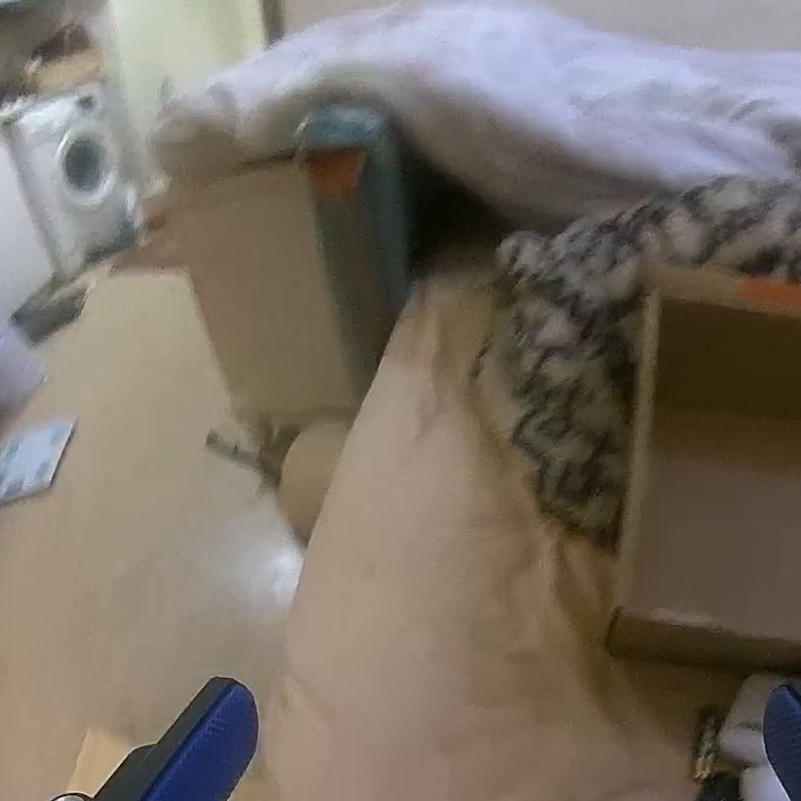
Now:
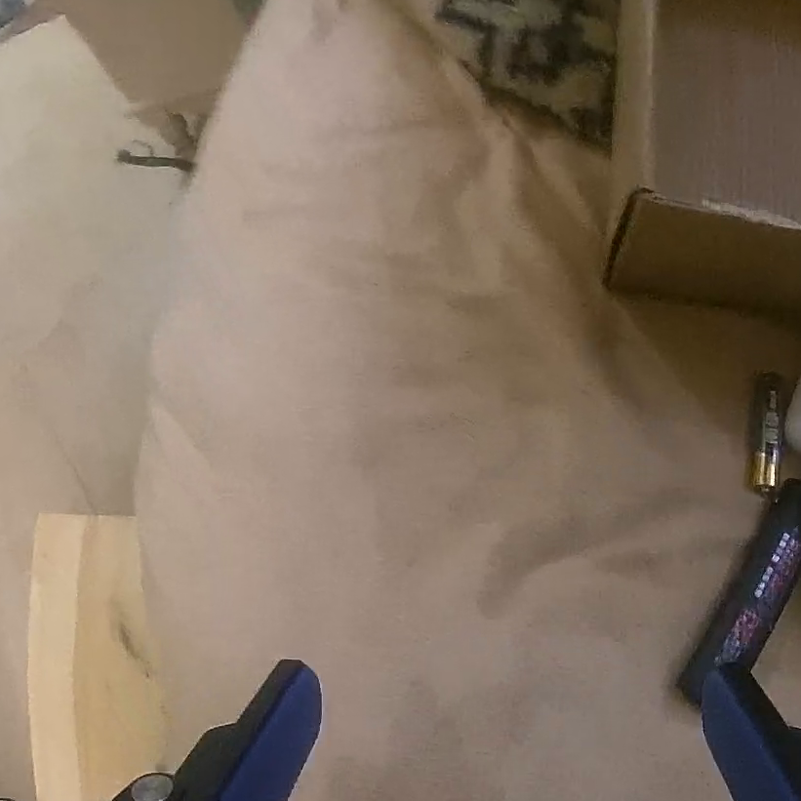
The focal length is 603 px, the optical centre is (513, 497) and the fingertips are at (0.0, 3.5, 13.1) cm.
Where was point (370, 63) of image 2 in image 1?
[458, 464]
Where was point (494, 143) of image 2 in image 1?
[541, 543]
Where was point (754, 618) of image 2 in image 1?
out of view
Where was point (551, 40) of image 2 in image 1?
[585, 473]
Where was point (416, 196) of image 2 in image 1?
[486, 579]
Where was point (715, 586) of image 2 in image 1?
out of view
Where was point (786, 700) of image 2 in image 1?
out of view
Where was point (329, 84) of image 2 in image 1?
[429, 478]
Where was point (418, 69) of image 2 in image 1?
[492, 475]
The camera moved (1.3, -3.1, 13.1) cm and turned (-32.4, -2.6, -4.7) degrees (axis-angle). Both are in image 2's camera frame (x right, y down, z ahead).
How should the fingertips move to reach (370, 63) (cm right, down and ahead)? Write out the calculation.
In image 1: (458, 464)
Lens distortion: too large to triangulate
Estimated depth ~ 20.8 cm
Right of the camera ~ -6.3 cm
Down from the camera ~ -19.0 cm
From the fingertips = (right, down, depth) - fingertips = (-6.3, -19.0, 20.8) - (0.0, 3.5, 13.1) = (-6.3, -22.5, 7.7) cm
Would closing now pinch that exact spot? no
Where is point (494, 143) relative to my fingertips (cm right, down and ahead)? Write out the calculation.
In image 1: (541, 543)
Lens distortion: too large to triangulate
Estimated depth ~ 21.4 cm
Right of the camera ~ -0.8 cm
Down from the camera ~ -14.3 cm
From the fingertips = (right, down, depth) - fingertips = (-0.8, -14.3, 21.4) - (0.0, 3.5, 13.1) = (-0.8, -17.8, 8.3) cm
Would closing now pinch that exact spot? no
